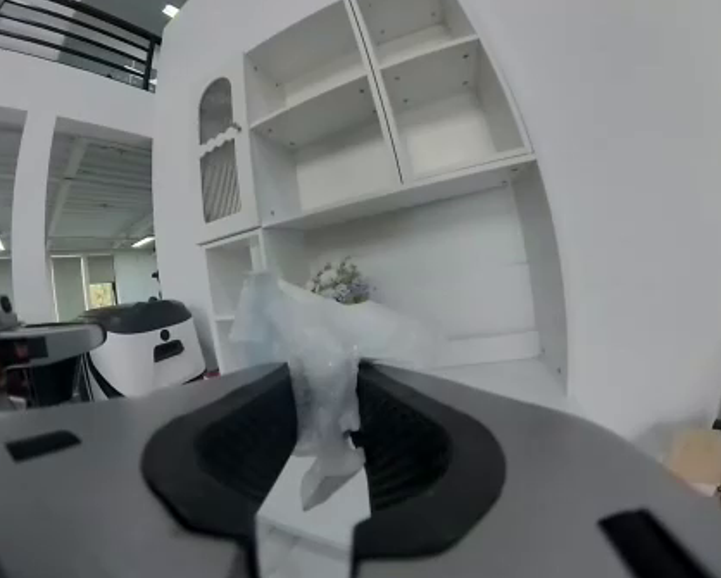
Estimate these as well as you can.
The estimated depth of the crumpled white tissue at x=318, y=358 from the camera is 4.0 inches.
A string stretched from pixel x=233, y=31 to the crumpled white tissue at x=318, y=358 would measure 73.6 inches.
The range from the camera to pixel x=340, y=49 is 27.4 inches.
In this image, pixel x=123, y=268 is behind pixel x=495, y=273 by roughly 179.6 inches.
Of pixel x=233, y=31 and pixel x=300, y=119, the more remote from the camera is pixel x=233, y=31.
